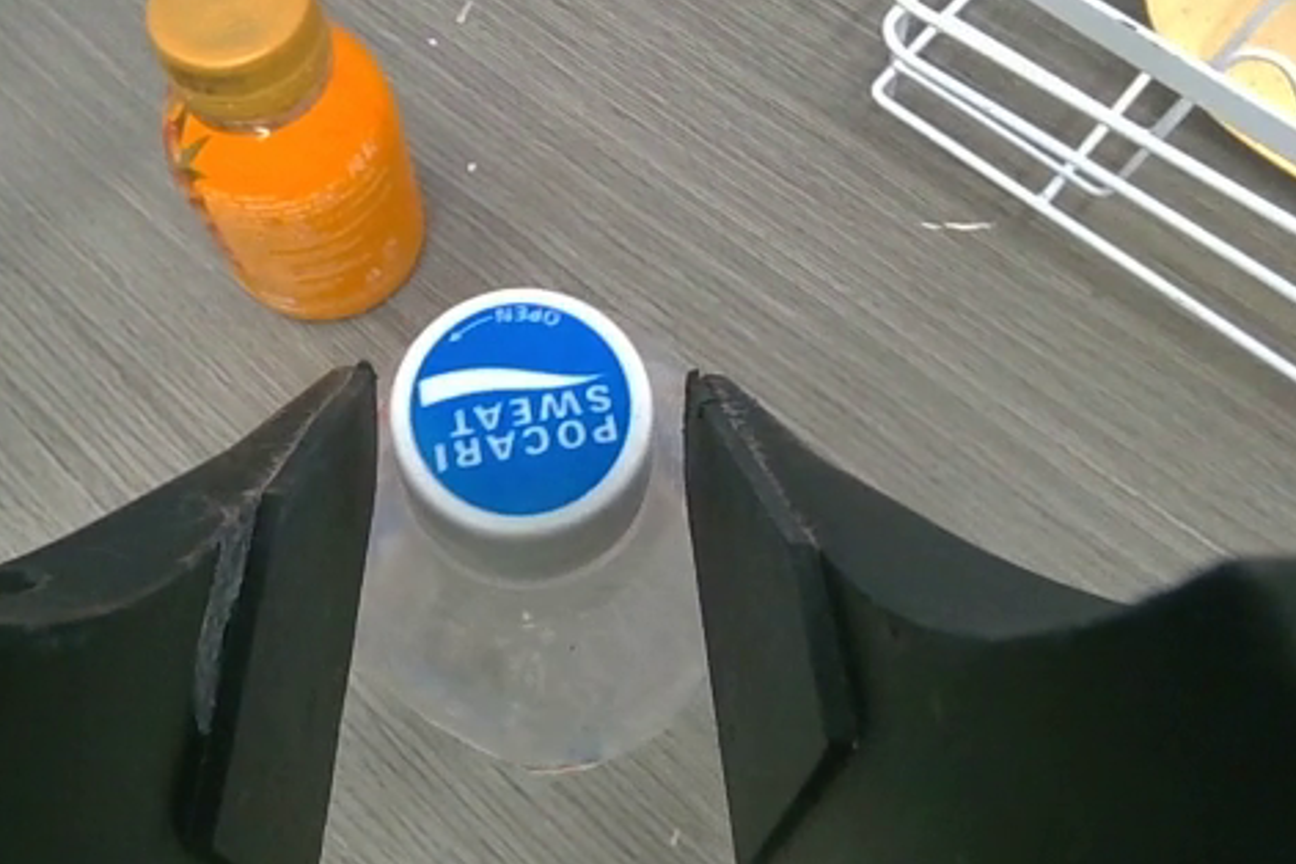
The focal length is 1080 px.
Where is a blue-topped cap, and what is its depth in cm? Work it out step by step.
Pixel: (521, 400)
Endpoints: (522, 290), (522, 573)
Apparent size = 573 − 290 = 283 px
True size ≈ 3.3 cm
Distance from the camera = focal length × true size ÷ apparent size = 1080 × 3.3 ÷ 283 = 12.6 cm
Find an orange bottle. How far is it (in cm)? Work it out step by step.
Pixel: (282, 122)
Endpoints: (177, 182), (383, 79)
Apparent size = √((383 − 177)² + (182 − 79)²) = 230 px
True size ≈ 5.9 cm
Distance from the camera = focal length × true size ÷ apparent size = 1080 × 5.9 ÷ 230 = 27.7 cm
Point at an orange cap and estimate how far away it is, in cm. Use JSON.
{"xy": [232, 15], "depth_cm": 24.4}
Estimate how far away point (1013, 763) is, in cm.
5.3
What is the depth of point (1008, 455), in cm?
31.2
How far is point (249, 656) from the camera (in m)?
0.091
